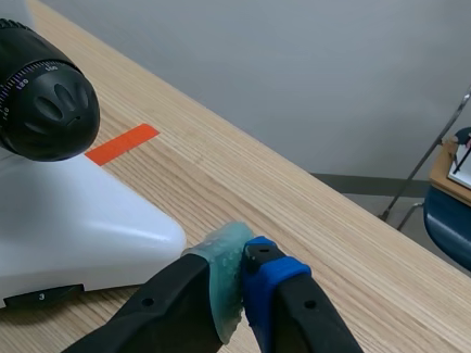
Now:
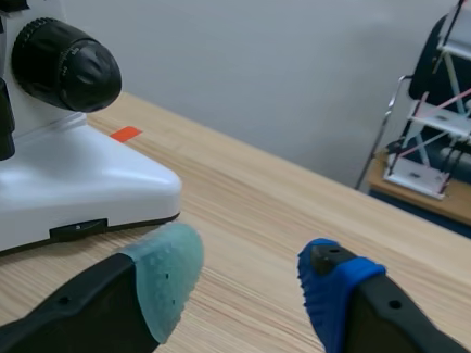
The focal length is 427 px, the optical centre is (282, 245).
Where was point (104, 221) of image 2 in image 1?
[79, 286]
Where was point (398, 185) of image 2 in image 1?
[464, 186]
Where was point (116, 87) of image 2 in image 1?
[88, 132]
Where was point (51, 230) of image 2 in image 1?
[6, 299]
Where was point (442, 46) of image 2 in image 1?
out of view
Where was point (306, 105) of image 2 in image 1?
[373, 73]
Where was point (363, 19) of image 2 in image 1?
out of view
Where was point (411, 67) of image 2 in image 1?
out of view
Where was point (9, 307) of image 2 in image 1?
out of view
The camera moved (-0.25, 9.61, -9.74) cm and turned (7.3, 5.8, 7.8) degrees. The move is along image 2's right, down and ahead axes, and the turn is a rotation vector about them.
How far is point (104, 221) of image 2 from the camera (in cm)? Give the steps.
Same point in image 1: (79, 286)
Lens distortion: small
With the camera's turn undone = (79, 286) rotated by (-7.3, -5.8, -7.8) degrees = (29, 379)
Shift in y = 379 - 221 = 158 px
Pixels from centre = 379 - 245 = 134 px
Depth = (focal length * move down - pixels from centre * move ahead) / shift = (427 * 9.61 - 134 * (-9.74)) / 158 = (4103.47 - (-1305.16)) / 158 = 5408.63 / 158 = 34.2 cm
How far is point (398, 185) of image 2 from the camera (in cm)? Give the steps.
Same point in image 1: (464, 186)
Lens distortion: small
With the camera's turn undone = (464, 186) rotated by (-7.3, -5.8, -7.8) degrees = (408, 222)
Shift in y = 222 - 185 = 37 px
Pixels from centre = 222 - 245 = -23 px
Depth = (focal length * move down - pixels from centre * move ahead) / shift = (427 * 9.61 - (-23) * (-9.74)) / 37 = (4103.47 - 224.02) / 37 = 3879.45 / 37 = 104.8 cm
